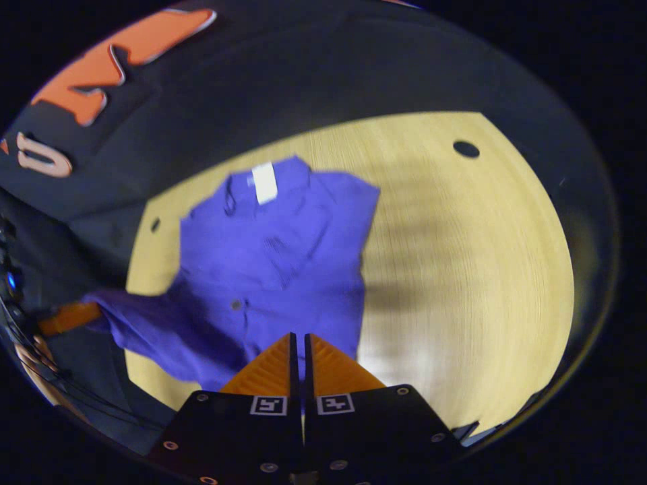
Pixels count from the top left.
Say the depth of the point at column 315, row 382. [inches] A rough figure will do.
About 3 in
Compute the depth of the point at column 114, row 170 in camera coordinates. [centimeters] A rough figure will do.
About 37 cm
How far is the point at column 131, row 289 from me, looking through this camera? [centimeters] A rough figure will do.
About 48 cm
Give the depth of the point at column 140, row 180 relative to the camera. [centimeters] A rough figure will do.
About 46 cm
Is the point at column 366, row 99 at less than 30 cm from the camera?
No
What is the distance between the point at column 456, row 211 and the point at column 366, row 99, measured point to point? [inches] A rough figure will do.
About 13 in
